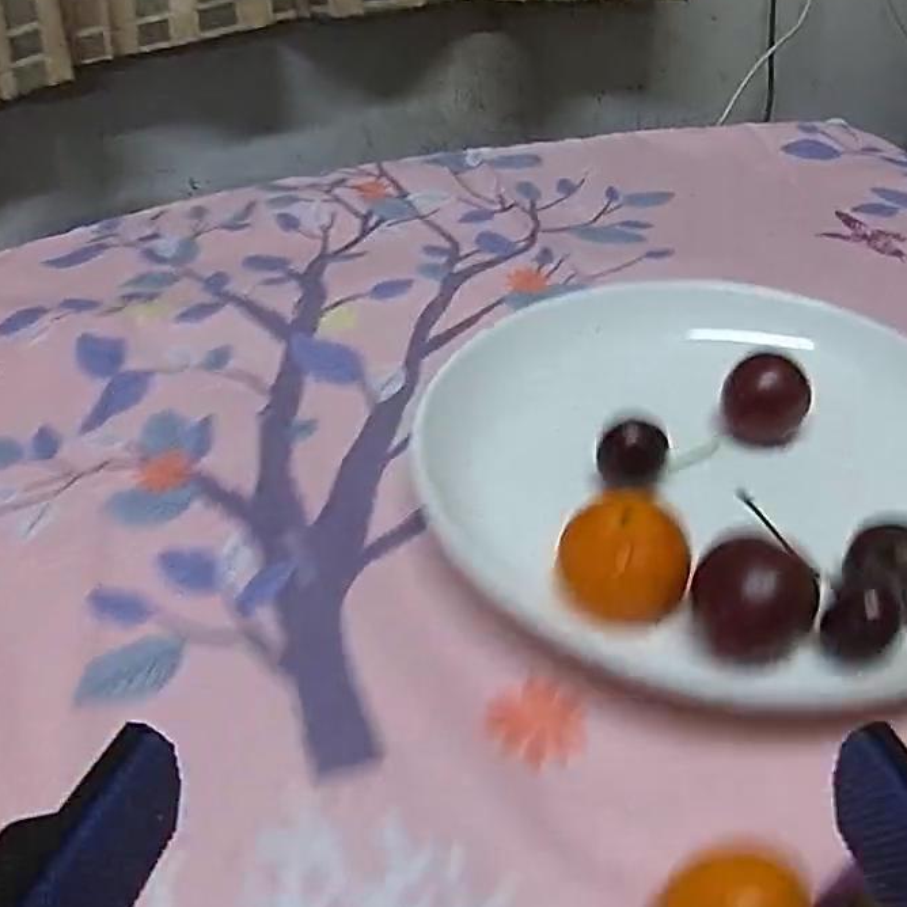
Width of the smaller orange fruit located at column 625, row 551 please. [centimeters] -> 4.3 centimeters
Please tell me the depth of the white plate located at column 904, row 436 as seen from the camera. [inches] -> 13.8 inches
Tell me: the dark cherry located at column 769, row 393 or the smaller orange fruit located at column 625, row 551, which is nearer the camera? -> The smaller orange fruit
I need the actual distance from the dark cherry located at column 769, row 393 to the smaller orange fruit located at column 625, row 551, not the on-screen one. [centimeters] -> 11.8 centimeters
